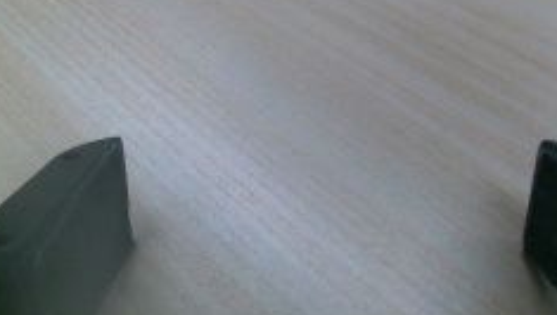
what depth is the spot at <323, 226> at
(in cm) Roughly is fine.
The camera is 11 cm from the spot at <323, 226>.
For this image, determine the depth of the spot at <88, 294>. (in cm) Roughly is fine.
It's about 8 cm away.
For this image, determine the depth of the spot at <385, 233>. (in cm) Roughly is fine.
I'd say 11 cm.
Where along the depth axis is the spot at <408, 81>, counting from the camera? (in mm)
Depth: 122 mm.
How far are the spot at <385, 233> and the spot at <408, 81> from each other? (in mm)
My estimate is 38 mm.
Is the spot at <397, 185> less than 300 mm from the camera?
yes
